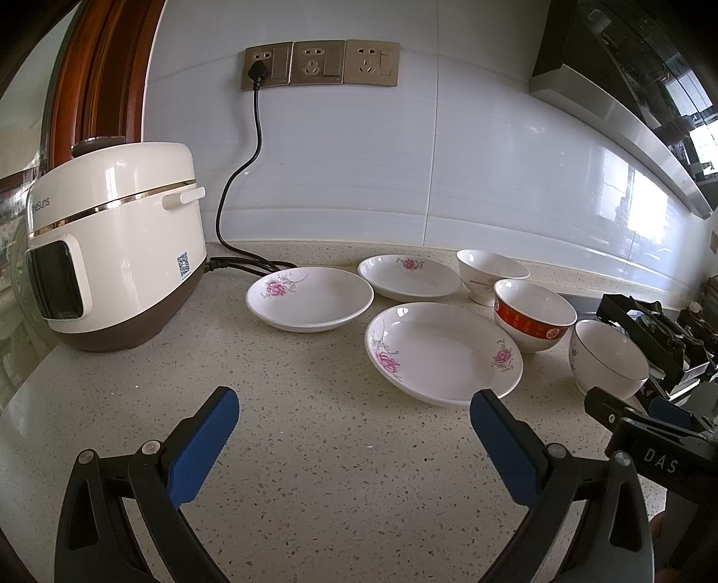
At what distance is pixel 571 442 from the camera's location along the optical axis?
0.162m

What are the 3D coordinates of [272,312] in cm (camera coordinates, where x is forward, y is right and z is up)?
(32.2, -10.1, -0.9)

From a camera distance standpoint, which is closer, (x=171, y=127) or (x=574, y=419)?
(x=574, y=419)

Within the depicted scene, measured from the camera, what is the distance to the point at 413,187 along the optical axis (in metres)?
0.427

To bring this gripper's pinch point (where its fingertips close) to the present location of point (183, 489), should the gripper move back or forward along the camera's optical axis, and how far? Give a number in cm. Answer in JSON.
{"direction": "back", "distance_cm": 8.0}

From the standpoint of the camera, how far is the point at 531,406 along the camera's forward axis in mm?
205

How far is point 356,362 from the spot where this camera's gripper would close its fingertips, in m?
0.129

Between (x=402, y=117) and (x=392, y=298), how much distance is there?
29.8 centimetres

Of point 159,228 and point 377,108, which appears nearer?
point 159,228

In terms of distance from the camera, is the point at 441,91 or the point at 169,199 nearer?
the point at 169,199

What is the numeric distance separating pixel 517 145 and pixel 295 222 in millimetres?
435

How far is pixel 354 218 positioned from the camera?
454mm

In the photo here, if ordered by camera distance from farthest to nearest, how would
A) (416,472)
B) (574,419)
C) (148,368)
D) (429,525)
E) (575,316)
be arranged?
(575,316)
(148,368)
(574,419)
(416,472)
(429,525)

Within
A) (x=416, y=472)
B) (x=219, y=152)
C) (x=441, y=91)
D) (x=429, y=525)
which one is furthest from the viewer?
(x=219, y=152)

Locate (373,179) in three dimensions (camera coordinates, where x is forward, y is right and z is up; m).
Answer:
(0.422, 0.028, 0.208)

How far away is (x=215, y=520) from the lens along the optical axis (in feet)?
0.363

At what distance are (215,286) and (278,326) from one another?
0.171 m

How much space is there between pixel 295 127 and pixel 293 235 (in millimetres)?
194

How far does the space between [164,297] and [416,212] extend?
401 millimetres

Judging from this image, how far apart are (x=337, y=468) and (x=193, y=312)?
26.7cm

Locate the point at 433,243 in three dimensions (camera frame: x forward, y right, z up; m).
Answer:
(0.471, 0.137, 0.111)

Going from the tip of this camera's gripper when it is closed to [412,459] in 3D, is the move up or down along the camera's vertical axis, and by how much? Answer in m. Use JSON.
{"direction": "down", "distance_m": 0.073}

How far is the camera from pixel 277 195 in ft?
1.426

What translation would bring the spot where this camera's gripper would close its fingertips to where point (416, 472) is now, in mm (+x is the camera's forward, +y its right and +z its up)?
(27, 41, -78)

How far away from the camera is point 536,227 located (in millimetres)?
447

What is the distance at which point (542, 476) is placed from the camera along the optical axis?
0.159 ft

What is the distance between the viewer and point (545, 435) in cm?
17.4
